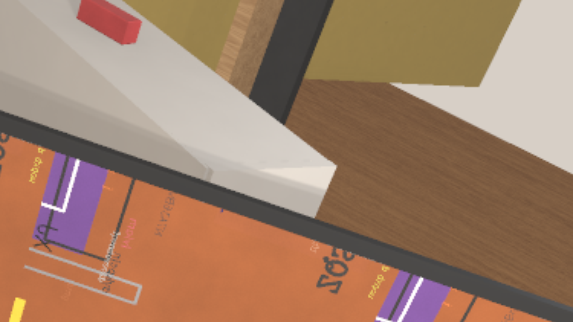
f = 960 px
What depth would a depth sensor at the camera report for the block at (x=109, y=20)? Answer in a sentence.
In this image, the depth of the block at (x=109, y=20) is roughly 1017 mm.

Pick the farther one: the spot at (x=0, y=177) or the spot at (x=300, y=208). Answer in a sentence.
Of the spot at (x=0, y=177) and the spot at (x=300, y=208), the camera is farther from the spot at (x=300, y=208).

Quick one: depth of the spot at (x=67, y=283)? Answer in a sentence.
The depth of the spot at (x=67, y=283) is 532 mm.

